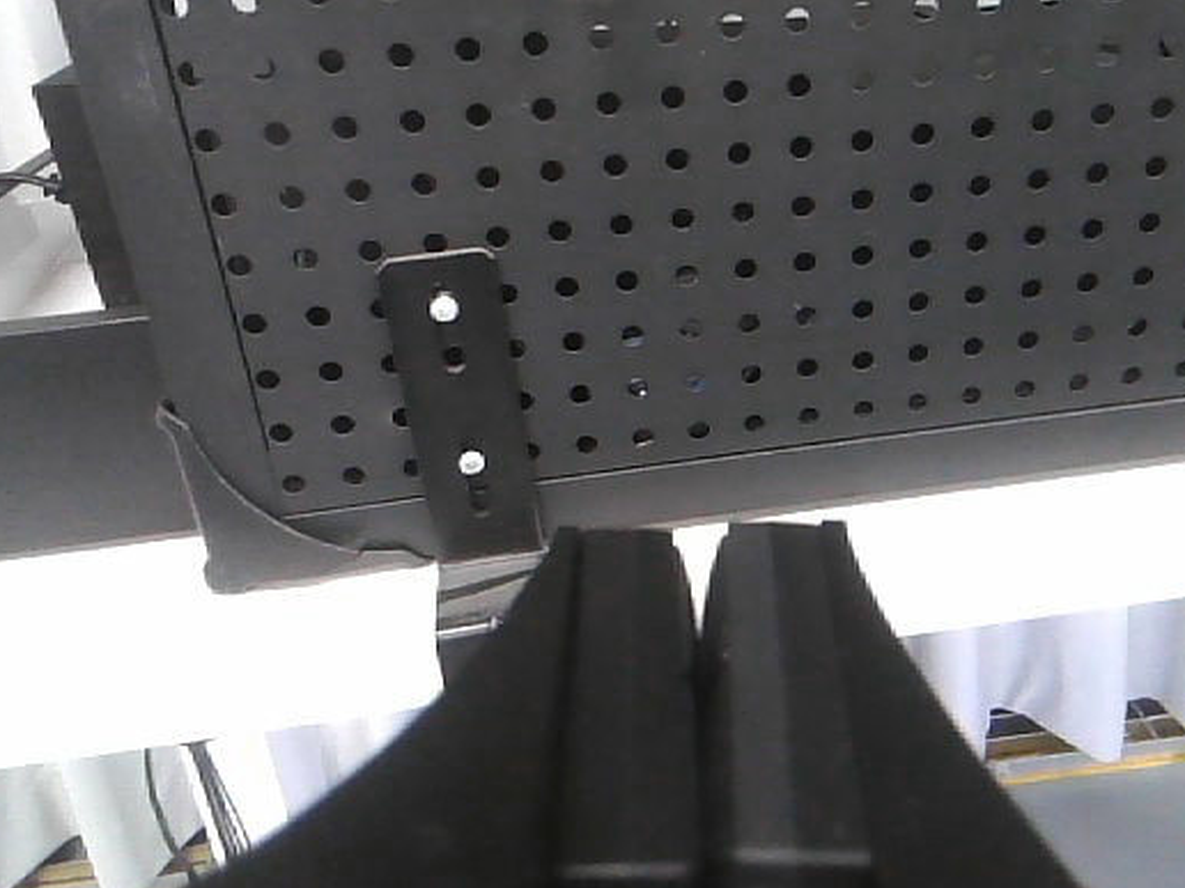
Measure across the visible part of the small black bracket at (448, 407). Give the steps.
Real size: about 2.9 cm
Opposite edges: (408, 414), (519, 395)
Size in pixels = sqrt((519 - 408)^2 + (414 - 395)^2) = 113 px
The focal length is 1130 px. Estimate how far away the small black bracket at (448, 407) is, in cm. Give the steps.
Depth = focal length * real size / size in pixels = 1130 * 2.9 / 113 = 29.0 cm
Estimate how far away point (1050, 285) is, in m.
0.314
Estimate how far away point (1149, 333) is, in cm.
32.4
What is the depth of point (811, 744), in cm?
7.8
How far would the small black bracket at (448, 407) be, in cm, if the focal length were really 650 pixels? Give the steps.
Depth = focal length * real size / size in pixels = 650 * 2.9 / 113 = 16.7 cm
